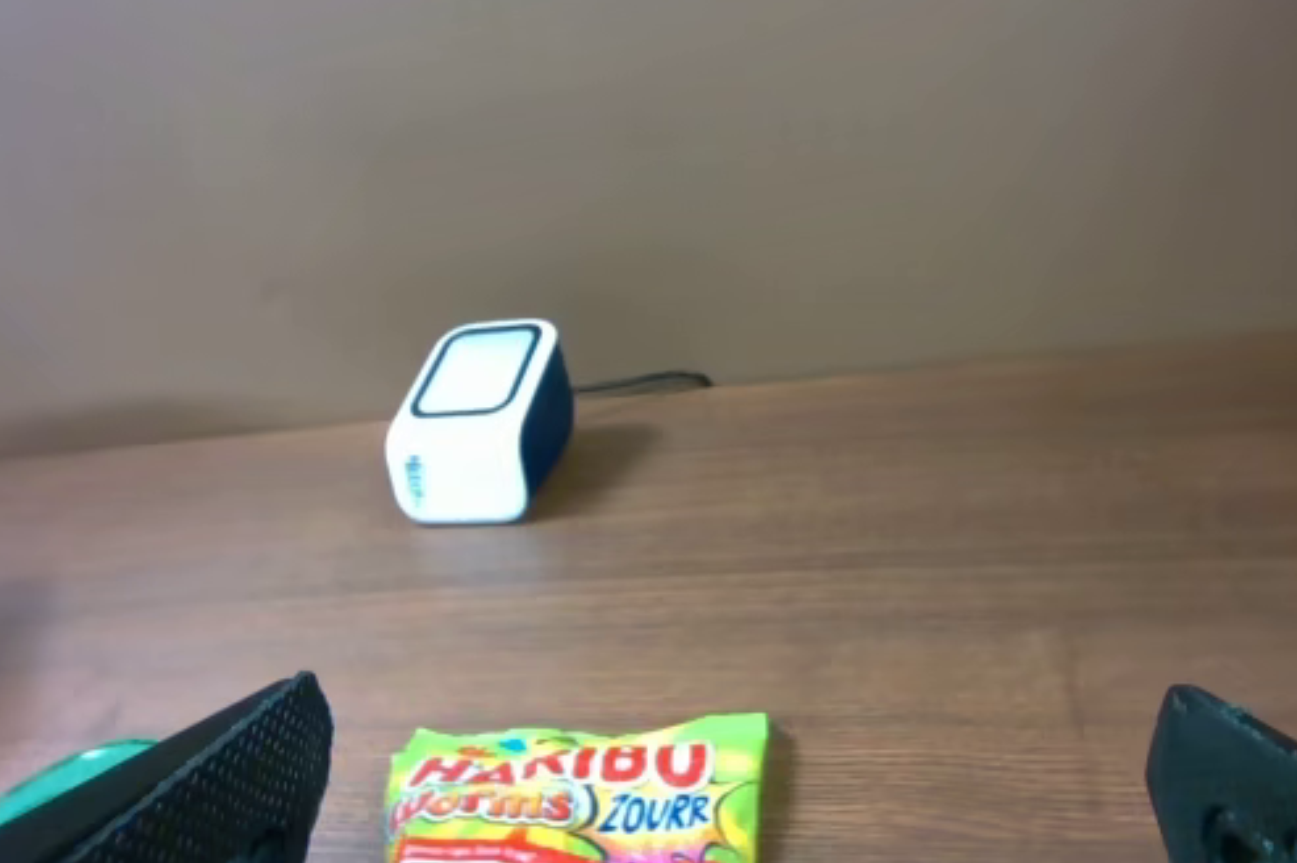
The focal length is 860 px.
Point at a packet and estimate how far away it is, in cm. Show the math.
Pixel: (522, 806)
Edges: (388, 799), (758, 799)
Apparent span = 758 − 388 = 370 px
True span ≈ 12.6 cm
Distance from the camera = focal length × true span ÷ apparent span = 860 × 12.6 ÷ 370 = 29.3 cm
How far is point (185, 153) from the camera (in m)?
0.610
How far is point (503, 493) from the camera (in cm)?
50.4
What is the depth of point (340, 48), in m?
0.563
